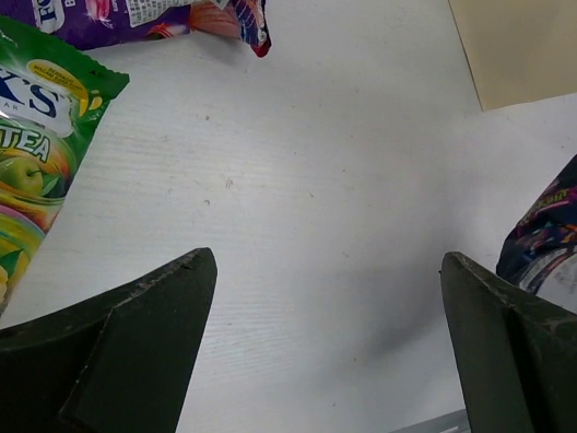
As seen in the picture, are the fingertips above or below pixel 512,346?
In the picture, the fingertips are above pixel 512,346.
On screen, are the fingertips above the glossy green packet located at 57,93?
No.
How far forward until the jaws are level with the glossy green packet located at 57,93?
The glossy green packet located at 57,93 is 10.4 centimetres ahead.
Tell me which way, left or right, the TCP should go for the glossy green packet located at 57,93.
Pretty sure it's left.
